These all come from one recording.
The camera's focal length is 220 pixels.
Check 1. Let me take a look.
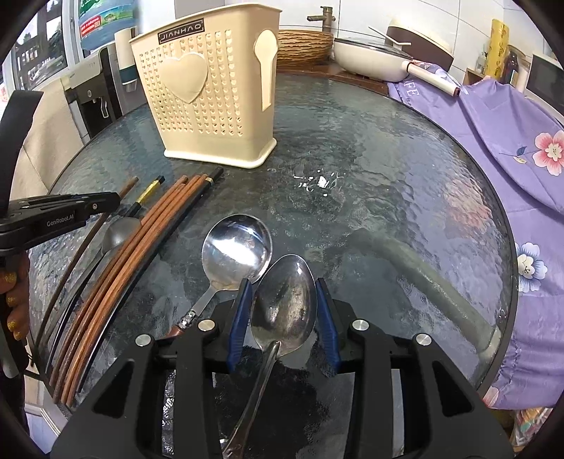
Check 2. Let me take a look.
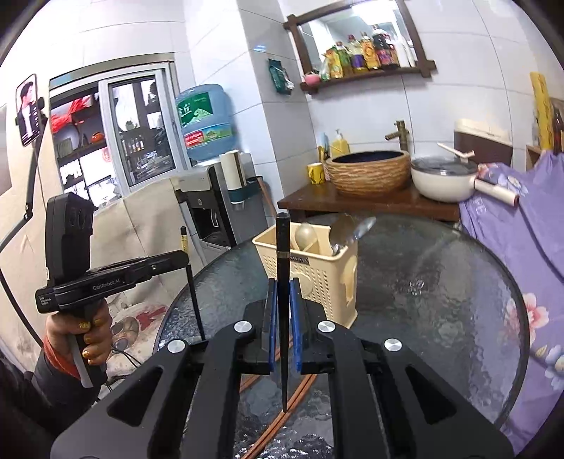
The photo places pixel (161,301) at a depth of 108.8 cm.
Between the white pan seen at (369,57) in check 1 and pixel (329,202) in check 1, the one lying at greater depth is the white pan seen at (369,57) in check 1.
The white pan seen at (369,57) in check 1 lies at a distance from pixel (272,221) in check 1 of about 65.1 cm.
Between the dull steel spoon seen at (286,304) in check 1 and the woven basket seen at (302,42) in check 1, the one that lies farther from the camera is the woven basket.
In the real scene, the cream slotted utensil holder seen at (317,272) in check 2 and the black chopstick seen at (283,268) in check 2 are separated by 16.6 cm, point to point.
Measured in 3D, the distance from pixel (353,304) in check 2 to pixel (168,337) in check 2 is 36.7 cm.
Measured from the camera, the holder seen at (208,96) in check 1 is 15.8 cm away.
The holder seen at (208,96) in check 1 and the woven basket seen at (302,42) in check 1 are 63.0 cm apart.
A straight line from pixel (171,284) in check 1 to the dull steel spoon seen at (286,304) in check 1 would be 8.3 cm long.
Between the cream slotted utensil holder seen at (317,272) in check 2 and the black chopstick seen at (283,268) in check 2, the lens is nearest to the black chopstick.
